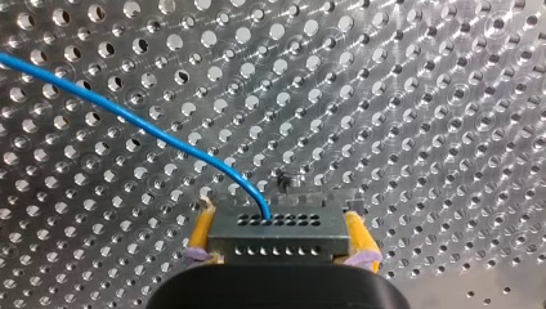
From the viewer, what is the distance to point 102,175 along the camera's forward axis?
26.0 cm

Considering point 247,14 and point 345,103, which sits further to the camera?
point 345,103

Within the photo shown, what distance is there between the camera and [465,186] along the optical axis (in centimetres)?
27.5

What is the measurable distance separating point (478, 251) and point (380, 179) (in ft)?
0.34

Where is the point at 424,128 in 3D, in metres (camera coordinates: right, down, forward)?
(0.098, -0.024, 0.255)

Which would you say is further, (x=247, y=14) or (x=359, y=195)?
(x=359, y=195)

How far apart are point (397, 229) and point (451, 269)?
0.06m

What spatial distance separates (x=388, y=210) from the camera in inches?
11.16

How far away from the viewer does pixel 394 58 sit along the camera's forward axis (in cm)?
23.5

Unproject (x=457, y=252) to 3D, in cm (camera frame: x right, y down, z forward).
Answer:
(14.1, 6.7, 29.9)

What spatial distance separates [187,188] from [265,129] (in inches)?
2.71

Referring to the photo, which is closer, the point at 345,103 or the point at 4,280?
the point at 345,103

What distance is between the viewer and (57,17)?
218 mm

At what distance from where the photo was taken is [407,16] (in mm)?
225

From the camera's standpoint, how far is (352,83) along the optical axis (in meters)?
0.24

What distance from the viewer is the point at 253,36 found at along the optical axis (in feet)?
0.74

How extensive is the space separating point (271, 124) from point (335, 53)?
5.9 cm
